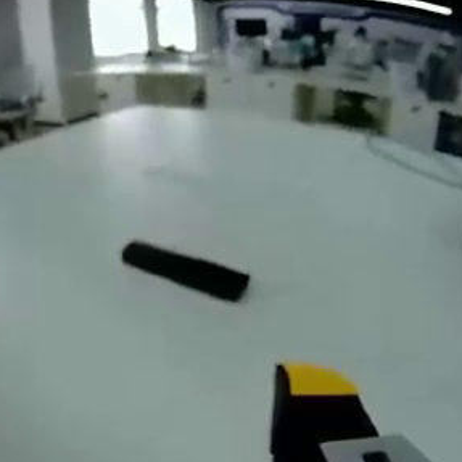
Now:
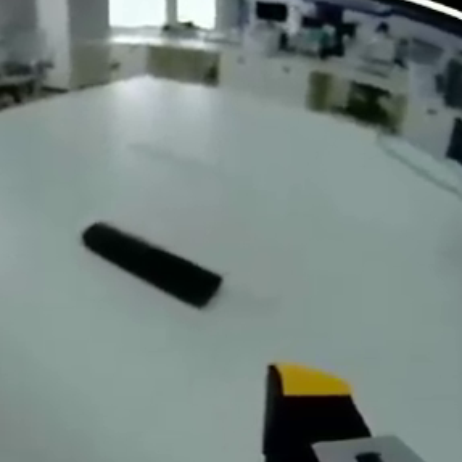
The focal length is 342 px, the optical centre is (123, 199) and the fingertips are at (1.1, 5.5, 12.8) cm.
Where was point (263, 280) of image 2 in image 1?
[284, 274]
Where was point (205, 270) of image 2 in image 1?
[233, 270]
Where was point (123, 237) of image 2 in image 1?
[157, 251]
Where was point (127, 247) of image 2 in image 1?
[163, 259]
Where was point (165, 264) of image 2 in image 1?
[198, 270]
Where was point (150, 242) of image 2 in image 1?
[181, 252]
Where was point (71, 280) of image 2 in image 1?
[113, 295]
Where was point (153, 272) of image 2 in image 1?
[190, 278]
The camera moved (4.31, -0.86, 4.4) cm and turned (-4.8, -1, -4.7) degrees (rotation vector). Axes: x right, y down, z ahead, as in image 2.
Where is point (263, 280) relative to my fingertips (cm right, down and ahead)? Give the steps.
Match in image 1: (284, 274)
Lens distortion: too large to triangulate
Depth by eye ≈ 30.9 cm
Right of the camera ≈ 13.7 cm
Down from the camera ≈ 8.0 cm
From the fingertips = (right, down, depth) - fingertips = (13.7, 8.0, 30.9) - (1.1, 5.5, 12.8) = (12.6, 2.5, 18.1) cm
Would closing now pinch that exact spot? no
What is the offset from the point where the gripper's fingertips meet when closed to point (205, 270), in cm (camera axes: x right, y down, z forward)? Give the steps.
Match in image 1: (233, 270)
Lens distortion: too large to triangulate
Depth by eye ≈ 30.9 cm
Right of the camera ≈ 7.7 cm
Down from the camera ≈ 6.7 cm
From the fingertips = (right, down, depth) - fingertips = (7.7, 6.7, 30.9) - (1.1, 5.5, 12.8) = (6.6, 1.2, 18.1) cm
Would closing now pinch that exact spot? no
